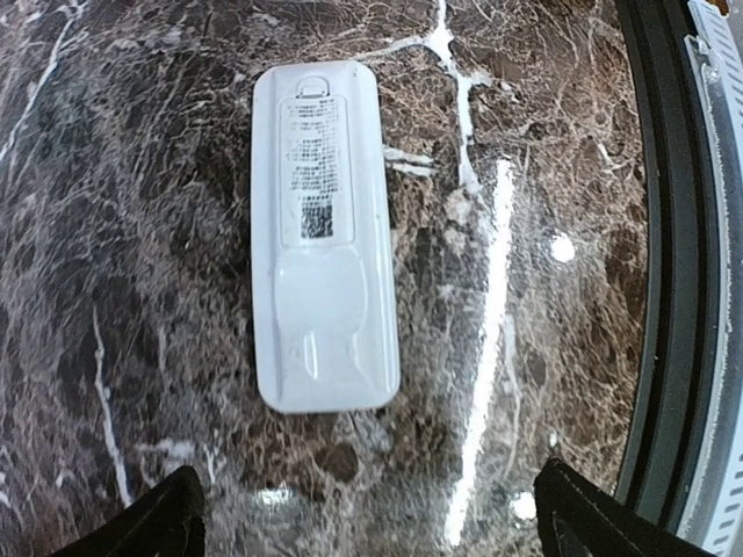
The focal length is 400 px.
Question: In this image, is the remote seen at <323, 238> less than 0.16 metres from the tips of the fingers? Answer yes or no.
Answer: Yes

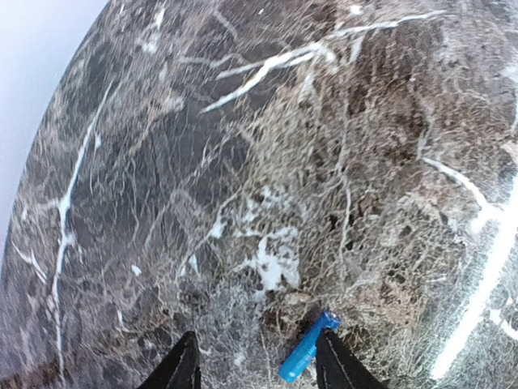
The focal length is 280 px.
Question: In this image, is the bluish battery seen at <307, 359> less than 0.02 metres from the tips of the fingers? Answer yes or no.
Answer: No

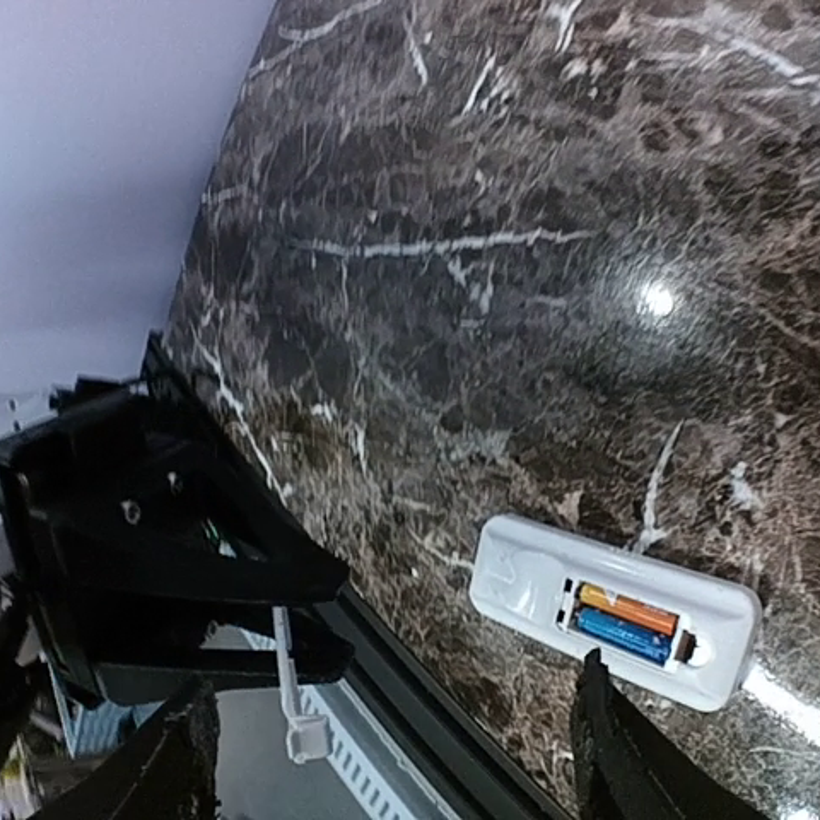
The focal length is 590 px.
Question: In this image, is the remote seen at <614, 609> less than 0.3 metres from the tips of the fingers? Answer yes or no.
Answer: Yes

